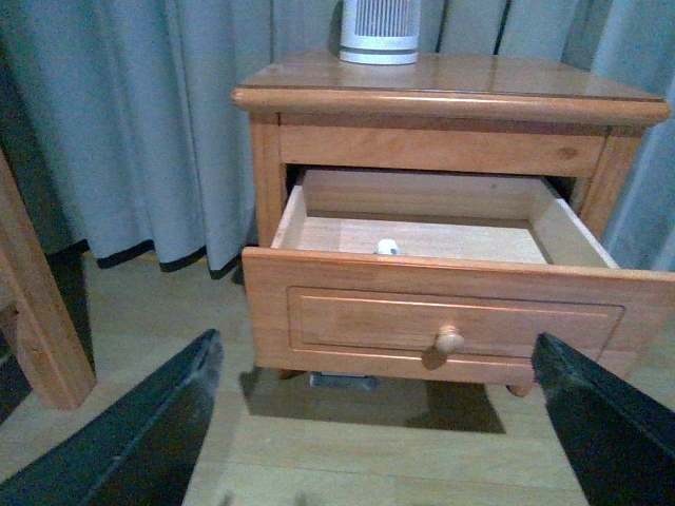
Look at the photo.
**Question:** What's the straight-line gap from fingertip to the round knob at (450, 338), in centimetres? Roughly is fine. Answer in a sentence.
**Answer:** I estimate 30cm.

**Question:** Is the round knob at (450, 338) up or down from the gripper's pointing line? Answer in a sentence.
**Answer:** You'd move down.

